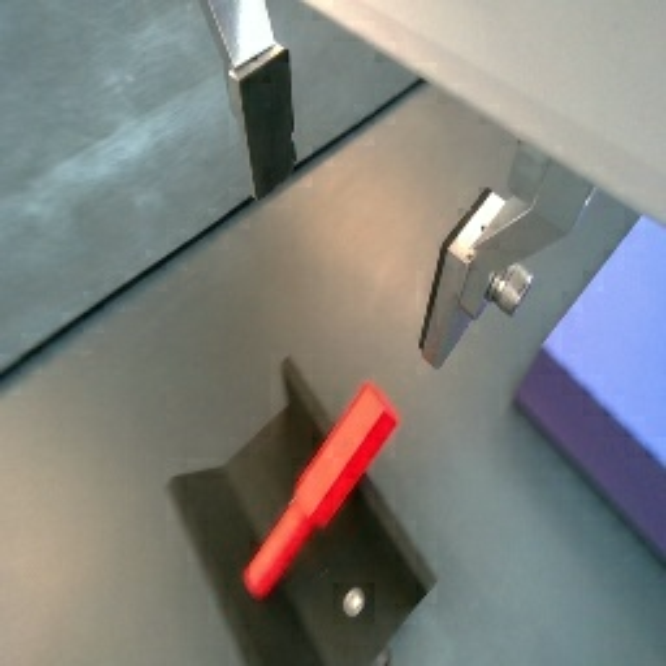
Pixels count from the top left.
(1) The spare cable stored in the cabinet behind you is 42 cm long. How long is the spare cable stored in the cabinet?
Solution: 42 cm
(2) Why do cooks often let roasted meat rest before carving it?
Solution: Resting helps the meat keep more of its juices when it is cut.
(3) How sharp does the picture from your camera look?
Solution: It looks somewhat soft and low in detail rather than crisp.
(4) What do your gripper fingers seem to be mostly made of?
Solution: Metal
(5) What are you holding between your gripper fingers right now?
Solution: Nothing, the gripper is empty
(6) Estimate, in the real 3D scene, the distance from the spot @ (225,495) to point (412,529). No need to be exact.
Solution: About 114 mm
